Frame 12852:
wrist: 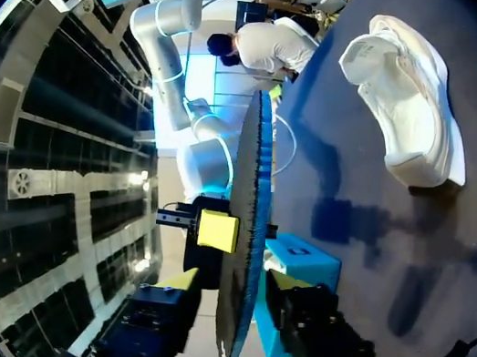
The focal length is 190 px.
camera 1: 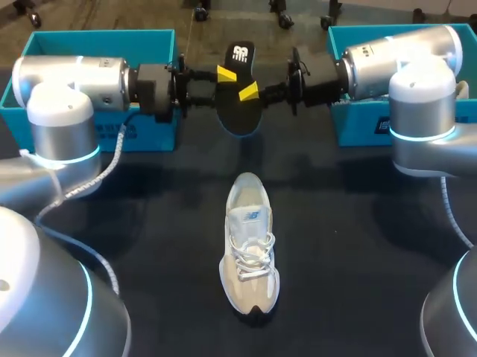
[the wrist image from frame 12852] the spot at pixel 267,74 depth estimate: 1.83 metres.
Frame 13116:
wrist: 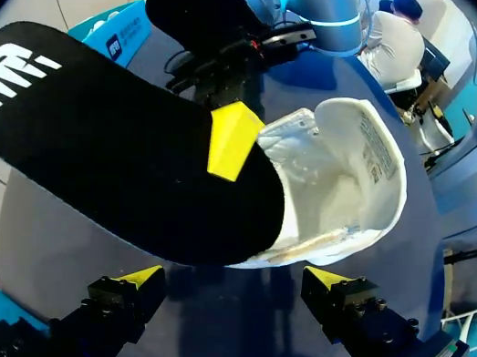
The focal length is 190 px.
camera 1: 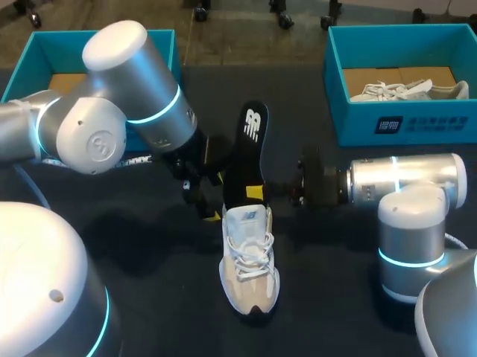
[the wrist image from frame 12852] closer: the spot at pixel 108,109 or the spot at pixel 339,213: The spot at pixel 339,213.
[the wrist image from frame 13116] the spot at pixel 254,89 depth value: 0.10 metres.
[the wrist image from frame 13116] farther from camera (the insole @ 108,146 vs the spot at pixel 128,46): The spot at pixel 128,46.
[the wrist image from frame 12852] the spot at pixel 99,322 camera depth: 2.93 metres.
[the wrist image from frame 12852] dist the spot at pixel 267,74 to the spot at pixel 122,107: 4.54 metres.
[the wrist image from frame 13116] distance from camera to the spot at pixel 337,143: 0.12 metres.
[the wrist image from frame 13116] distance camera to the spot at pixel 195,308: 0.16 metres.
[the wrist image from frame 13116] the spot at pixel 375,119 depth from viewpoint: 0.07 metres.
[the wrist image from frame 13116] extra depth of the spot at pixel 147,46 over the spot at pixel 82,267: 0.23 metres.
